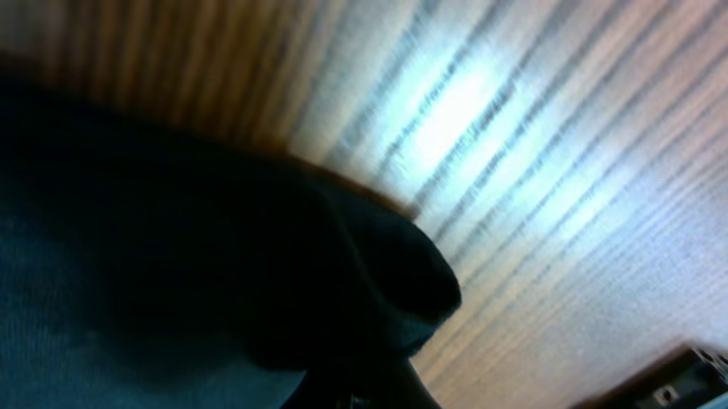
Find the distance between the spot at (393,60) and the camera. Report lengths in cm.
Around 6.0 cm
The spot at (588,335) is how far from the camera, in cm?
Around 13.8 cm
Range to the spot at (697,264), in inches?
Around 4.8 in
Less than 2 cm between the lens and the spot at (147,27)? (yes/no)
No
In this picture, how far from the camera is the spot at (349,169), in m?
Around 0.071 m
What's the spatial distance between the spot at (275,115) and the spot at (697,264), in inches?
Around 5.7 in
